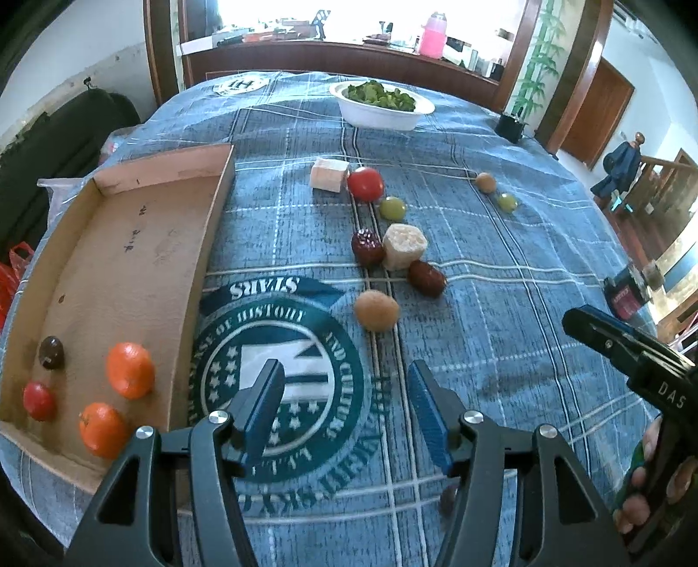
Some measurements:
camera range to the cardboard tray at 130,244 ... 7.2 inches
farther from camera (the tan fruit at 376,310 vs the red tomato at 366,184) ... the red tomato
the green grape at 391,207 distance to camera ... 8.6 inches
